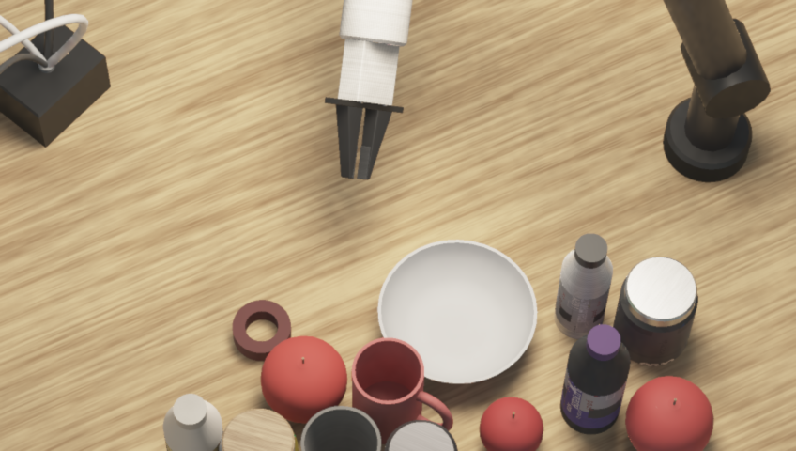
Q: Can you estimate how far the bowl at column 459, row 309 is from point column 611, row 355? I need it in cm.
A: about 22 centimeters
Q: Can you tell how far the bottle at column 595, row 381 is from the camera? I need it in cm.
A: about 221 centimeters
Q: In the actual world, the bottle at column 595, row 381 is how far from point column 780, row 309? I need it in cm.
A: about 26 centimeters
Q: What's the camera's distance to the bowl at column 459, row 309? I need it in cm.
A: about 236 centimeters
